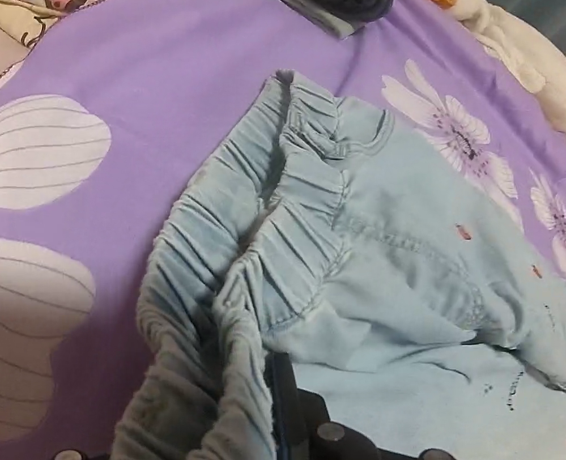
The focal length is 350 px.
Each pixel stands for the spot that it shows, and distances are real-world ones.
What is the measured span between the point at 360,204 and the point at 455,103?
1.176 ft

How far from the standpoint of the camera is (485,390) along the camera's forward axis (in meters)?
0.165

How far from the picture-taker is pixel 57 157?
0.396 ft

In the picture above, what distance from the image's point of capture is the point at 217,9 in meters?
0.221

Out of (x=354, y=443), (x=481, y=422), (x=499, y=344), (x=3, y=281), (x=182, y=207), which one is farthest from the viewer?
(x=499, y=344)

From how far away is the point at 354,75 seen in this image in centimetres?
28.6

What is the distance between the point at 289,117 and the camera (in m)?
0.178

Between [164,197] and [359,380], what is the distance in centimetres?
11.3

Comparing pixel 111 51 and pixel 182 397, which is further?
pixel 111 51

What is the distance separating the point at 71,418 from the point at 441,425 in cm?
16.3

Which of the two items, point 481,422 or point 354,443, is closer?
point 354,443

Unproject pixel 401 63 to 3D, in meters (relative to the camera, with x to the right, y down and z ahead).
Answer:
(0.148, -0.209, 0.378)

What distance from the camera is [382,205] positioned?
178 mm

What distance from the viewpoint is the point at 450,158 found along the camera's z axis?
11.87 inches

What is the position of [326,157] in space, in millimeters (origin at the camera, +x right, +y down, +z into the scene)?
(22, -37, 174)

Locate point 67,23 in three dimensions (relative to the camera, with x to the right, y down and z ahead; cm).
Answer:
(-12.1, -12.9, 15.0)

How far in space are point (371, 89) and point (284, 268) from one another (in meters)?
0.227

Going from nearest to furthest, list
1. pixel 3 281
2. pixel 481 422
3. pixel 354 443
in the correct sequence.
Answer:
pixel 354 443 → pixel 3 281 → pixel 481 422

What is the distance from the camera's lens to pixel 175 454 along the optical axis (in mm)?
69

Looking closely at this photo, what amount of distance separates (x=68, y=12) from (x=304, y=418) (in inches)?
9.61

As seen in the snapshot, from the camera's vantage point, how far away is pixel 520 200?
384mm

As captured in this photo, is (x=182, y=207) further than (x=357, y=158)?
No

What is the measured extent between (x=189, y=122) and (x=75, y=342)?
11.6cm
